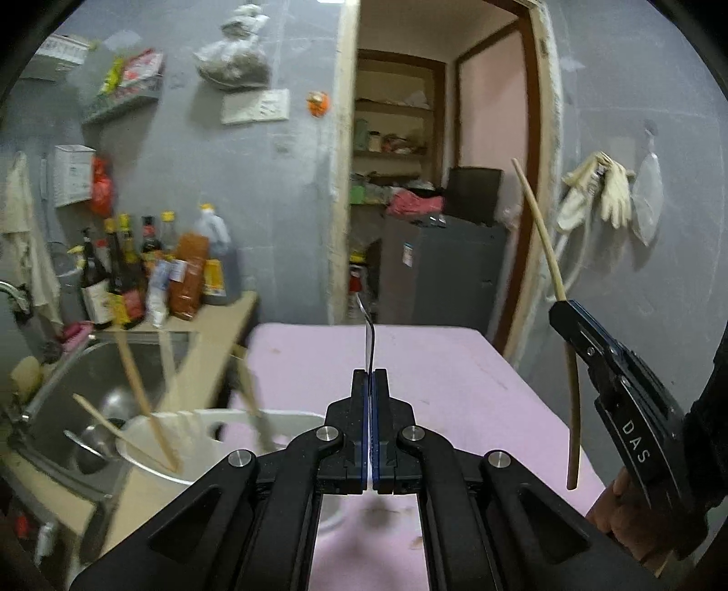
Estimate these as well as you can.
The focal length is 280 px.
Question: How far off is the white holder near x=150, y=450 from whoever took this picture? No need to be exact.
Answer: 7 in

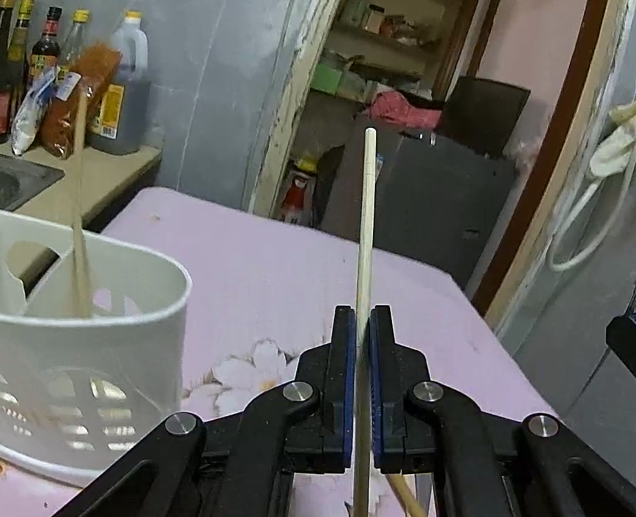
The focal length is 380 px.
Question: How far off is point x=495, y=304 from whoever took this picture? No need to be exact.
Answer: 40 in

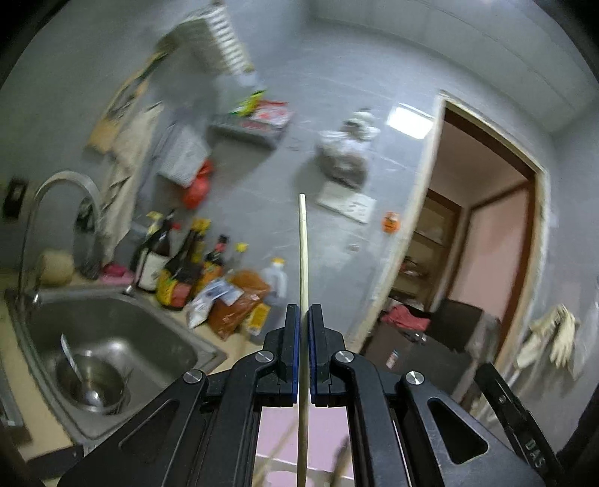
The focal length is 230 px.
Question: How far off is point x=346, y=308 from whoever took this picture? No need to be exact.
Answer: 28 in

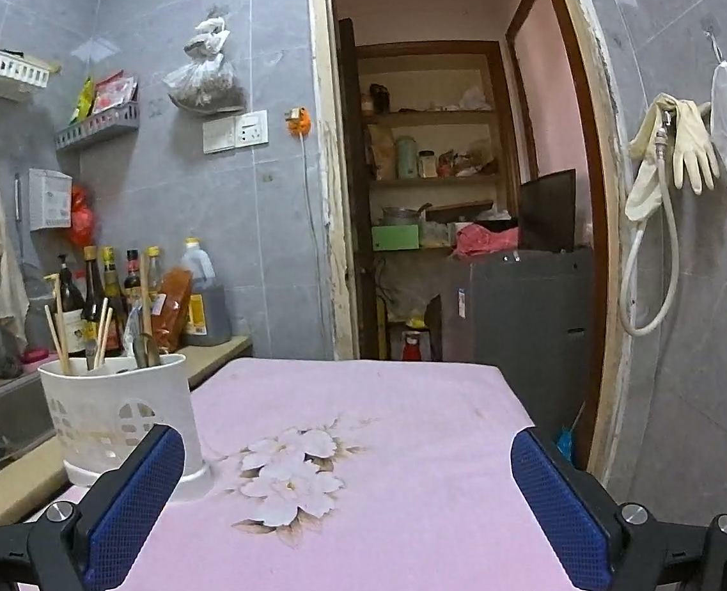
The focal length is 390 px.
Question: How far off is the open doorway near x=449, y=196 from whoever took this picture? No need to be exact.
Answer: 83 in

